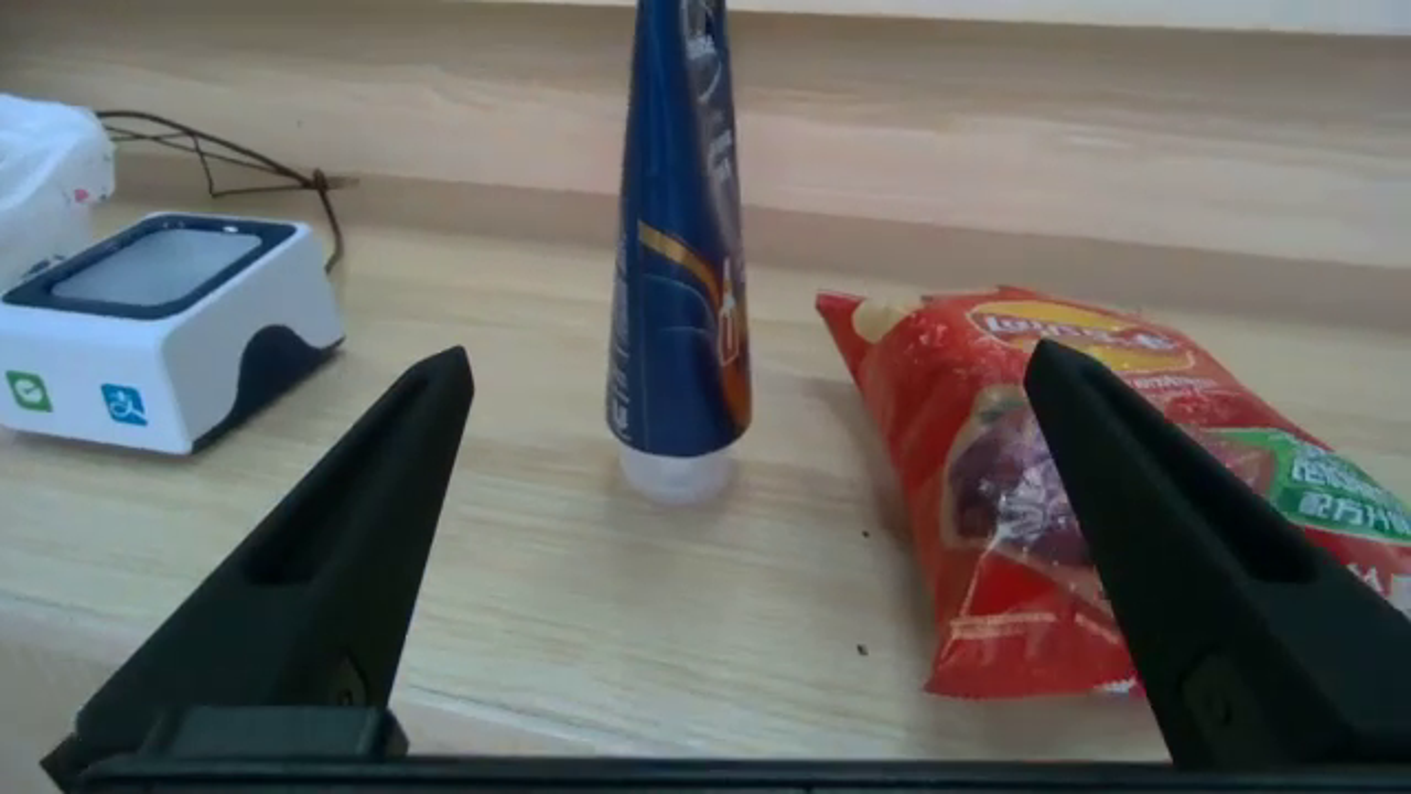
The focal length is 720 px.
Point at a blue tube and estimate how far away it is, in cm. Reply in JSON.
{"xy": [686, 243], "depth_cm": 21.0}
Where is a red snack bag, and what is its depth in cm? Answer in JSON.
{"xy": [995, 486], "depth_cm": 21.3}
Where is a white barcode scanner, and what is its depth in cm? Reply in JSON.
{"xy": [155, 320], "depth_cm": 28.0}
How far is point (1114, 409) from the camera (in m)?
0.104
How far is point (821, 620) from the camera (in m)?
0.244
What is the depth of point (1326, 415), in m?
0.364
